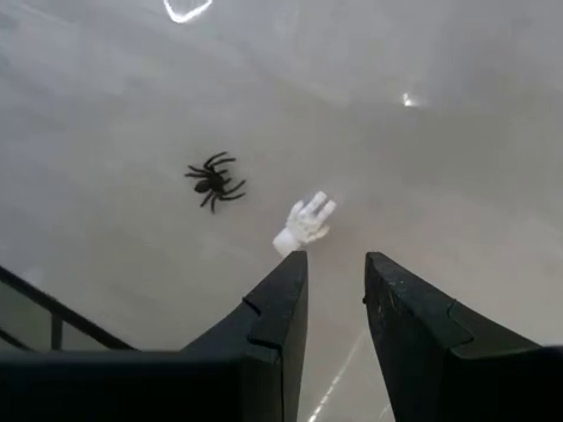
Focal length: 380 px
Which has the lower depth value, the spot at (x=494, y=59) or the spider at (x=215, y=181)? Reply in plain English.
Measured from the camera, the closer of the spot at (x=494, y=59) and the spider at (x=215, y=181) is the spot at (x=494, y=59).
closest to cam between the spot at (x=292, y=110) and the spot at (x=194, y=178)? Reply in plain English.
In this photo, of the spot at (x=292, y=110) and the spot at (x=194, y=178), the one closer to the camera is the spot at (x=292, y=110).
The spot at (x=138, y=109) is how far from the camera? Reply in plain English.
The spot at (x=138, y=109) is at a depth of 19.9 cm.
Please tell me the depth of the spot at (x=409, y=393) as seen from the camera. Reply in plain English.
From where the picture was taken, the spot at (x=409, y=393) is about 7.4 cm away.
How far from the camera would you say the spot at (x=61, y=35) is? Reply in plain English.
From where the picture was taken, the spot at (x=61, y=35) is about 20.5 cm away.
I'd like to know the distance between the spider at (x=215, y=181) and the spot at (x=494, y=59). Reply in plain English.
The spider at (x=215, y=181) and the spot at (x=494, y=59) sit about 13.1 cm from each other.
